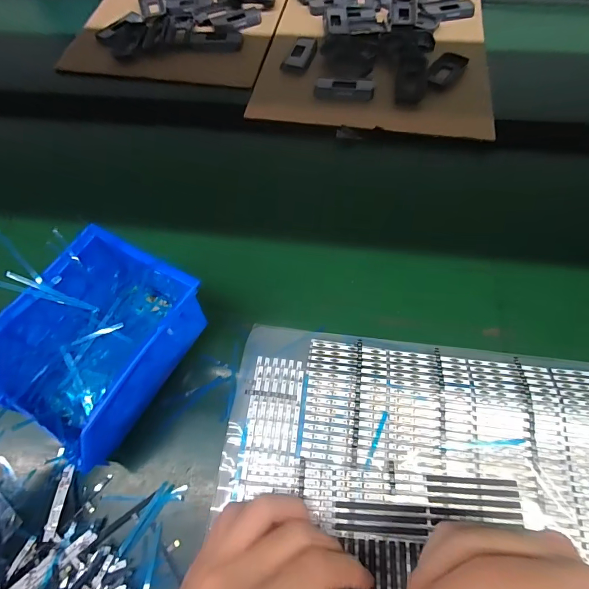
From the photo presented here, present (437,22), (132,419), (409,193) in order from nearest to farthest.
(132,419), (409,193), (437,22)

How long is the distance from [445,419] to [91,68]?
2.077 ft

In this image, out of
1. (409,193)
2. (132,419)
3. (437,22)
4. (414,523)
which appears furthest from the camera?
(437,22)

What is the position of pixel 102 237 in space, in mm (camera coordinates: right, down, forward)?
(-149, -44, 287)

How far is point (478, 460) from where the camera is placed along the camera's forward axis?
10.38 inches

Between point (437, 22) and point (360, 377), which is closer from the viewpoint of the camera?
point (360, 377)

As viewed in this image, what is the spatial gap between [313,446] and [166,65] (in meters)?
0.550

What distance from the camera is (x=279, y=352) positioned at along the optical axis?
12.03 inches

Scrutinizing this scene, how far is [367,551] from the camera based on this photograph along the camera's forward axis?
0.798 feet

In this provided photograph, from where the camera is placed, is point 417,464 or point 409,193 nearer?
point 417,464

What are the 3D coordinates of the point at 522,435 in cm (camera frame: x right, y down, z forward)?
(16.6, 10.2, 26.9)

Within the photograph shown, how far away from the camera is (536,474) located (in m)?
0.257

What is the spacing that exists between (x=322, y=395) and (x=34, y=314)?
220 millimetres

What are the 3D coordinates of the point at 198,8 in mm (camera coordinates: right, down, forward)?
(-151, -450, 583)

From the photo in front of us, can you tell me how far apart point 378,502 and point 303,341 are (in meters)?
0.129

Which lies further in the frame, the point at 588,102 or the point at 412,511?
the point at 588,102

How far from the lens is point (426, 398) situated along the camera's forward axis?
0.924 ft

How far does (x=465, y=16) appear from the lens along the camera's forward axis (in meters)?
0.552

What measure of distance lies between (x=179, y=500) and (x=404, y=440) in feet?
0.552

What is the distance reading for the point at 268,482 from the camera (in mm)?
263

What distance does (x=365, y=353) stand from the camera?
0.303 metres

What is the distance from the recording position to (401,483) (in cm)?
25.9

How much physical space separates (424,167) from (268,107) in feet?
0.677
